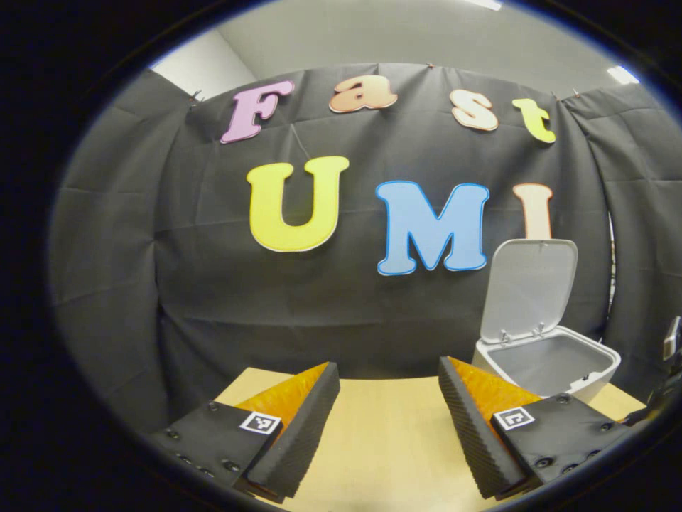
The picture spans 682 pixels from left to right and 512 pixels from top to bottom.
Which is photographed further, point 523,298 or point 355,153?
point 355,153

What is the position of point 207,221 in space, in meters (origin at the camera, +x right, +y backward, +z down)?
(-0.401, -0.582, -0.113)

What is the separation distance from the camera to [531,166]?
0.428m

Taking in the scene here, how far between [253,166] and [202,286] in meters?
0.421

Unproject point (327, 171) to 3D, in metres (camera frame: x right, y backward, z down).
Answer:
(-0.039, -0.522, -0.232)

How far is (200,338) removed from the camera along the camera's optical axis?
631 mm

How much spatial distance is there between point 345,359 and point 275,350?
207 millimetres

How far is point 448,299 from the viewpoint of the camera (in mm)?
517

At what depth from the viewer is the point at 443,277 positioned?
51.3 cm

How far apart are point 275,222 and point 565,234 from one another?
2.706 ft

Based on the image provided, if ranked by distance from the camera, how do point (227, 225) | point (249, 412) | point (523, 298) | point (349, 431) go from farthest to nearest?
point (227, 225), point (349, 431), point (523, 298), point (249, 412)

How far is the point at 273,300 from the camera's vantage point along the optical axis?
0.582m

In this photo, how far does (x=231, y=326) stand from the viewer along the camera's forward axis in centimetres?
60.8

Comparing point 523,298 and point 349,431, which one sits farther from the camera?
point 349,431

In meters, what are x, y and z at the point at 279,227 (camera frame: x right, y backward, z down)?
(-0.156, -0.552, -0.079)

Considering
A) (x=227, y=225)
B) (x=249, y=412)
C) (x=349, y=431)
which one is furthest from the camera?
(x=227, y=225)

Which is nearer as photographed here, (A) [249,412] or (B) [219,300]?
(A) [249,412]

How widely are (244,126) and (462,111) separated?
63.4cm

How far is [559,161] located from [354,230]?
0.695 meters

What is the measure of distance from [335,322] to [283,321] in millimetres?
147

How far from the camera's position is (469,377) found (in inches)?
3.56

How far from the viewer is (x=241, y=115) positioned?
0.553m

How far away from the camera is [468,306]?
1.667ft
